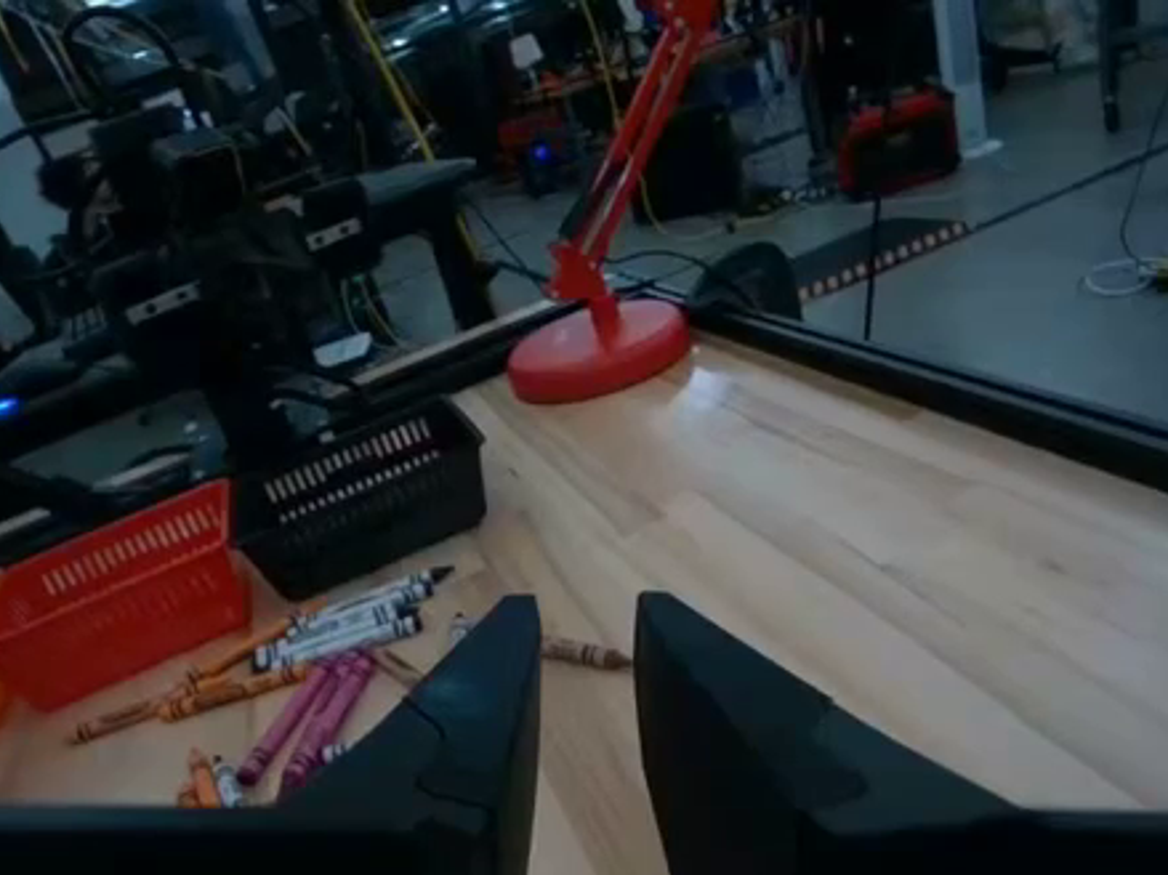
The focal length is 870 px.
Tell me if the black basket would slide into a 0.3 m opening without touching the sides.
yes

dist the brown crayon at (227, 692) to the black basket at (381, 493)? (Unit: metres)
~0.139 m

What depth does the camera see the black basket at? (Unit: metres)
~0.505 m

